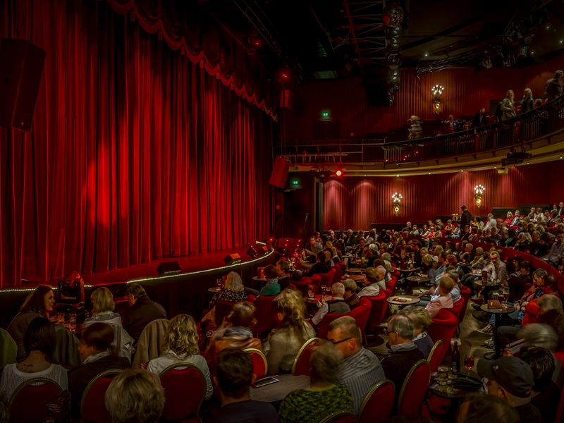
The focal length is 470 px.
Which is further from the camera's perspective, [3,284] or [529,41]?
[529,41]

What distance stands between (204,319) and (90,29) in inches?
233

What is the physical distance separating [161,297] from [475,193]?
17.6m

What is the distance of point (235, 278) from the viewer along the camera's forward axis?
6394mm

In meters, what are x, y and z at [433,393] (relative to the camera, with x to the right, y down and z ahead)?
(1.12, 1.34, 3.45)

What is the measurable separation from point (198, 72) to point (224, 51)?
3.29 ft

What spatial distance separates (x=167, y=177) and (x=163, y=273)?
3.58 m

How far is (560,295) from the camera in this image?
6.95m

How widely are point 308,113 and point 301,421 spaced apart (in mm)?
21947

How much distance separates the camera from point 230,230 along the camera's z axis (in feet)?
46.5

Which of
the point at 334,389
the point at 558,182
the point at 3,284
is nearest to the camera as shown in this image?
the point at 334,389

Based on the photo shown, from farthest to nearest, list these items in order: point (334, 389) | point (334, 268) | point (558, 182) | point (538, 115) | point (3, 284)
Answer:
point (558, 182) → point (538, 115) → point (334, 268) → point (3, 284) → point (334, 389)

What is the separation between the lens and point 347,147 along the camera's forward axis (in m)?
21.9

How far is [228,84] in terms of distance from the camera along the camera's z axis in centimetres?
1239

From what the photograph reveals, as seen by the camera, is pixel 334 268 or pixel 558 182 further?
pixel 558 182

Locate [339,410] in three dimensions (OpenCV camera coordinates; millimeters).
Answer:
(308, 1062, 2511)

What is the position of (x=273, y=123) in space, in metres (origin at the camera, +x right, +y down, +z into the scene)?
(-0.32, -3.65, 19.48)

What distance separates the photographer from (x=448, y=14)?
15763 mm

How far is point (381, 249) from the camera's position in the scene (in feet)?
42.7

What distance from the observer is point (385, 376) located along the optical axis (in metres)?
3.36

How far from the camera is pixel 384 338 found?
6.88m

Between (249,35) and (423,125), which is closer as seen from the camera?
(249,35)

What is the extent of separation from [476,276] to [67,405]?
8.43 metres
